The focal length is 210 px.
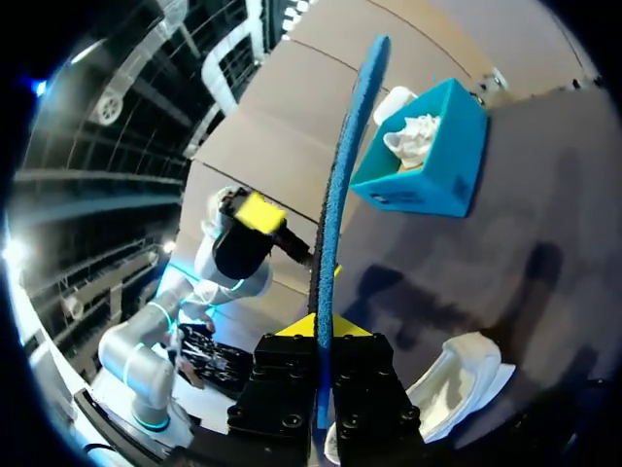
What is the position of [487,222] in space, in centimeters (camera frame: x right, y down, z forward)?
(28.6, -3.0, 27.6)

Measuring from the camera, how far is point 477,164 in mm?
322

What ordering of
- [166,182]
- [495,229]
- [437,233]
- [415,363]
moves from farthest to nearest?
[166,182], [437,233], [415,363], [495,229]

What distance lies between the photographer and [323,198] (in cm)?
164.7

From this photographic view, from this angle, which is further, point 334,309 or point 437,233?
point 334,309

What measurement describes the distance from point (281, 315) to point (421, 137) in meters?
1.976

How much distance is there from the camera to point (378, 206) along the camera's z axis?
64.2 centimetres

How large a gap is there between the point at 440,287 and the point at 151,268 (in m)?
7.689

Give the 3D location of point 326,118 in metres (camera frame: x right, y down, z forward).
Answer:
(0.010, -1.060, 1.573)

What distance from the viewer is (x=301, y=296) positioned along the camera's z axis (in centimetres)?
204.7

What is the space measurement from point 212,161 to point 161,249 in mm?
6126

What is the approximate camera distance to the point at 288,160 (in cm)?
156.8

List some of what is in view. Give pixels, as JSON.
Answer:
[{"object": "insole", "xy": [340, 195]}]

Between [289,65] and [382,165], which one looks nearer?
[382,165]

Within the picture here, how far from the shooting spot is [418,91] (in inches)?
56.40

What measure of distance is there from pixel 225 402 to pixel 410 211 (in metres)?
3.091

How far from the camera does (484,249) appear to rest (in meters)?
0.265

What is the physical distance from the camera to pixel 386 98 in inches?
54.36
